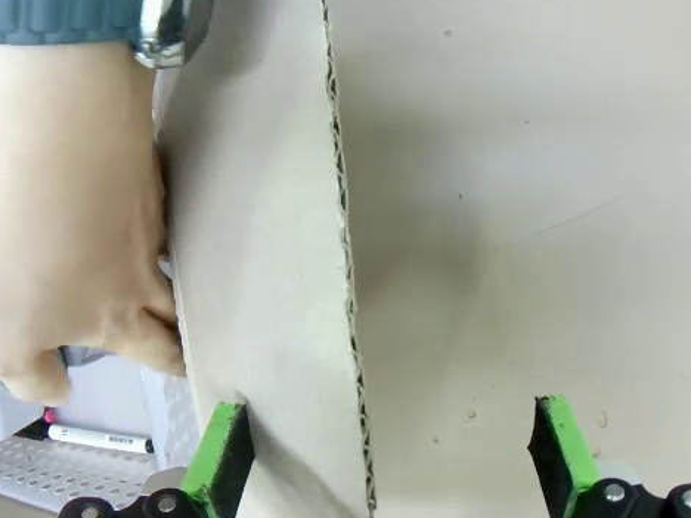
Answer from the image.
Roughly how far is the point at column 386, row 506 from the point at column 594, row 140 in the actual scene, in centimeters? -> 23.6
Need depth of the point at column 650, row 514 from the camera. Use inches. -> 3.4
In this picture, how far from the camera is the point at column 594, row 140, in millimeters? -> 236
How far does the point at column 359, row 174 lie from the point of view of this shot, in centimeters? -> 27.5
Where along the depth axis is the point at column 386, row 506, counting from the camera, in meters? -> 0.300
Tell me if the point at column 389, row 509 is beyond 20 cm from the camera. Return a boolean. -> True
